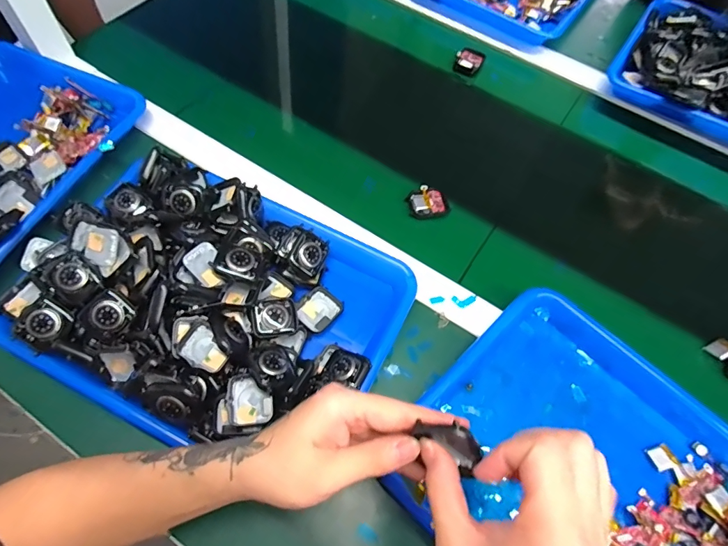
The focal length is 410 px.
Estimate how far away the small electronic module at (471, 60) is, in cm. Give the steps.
Endpoints: (455, 55), (482, 66)
True size: about 4.2 cm
Size in pixels = sqrt((482 - 455)^2 + (66 - 55)^2) = 29 px
Distance = focal length * true size / size in pixels = 410 * 4.2 / 29 = 59.4 cm
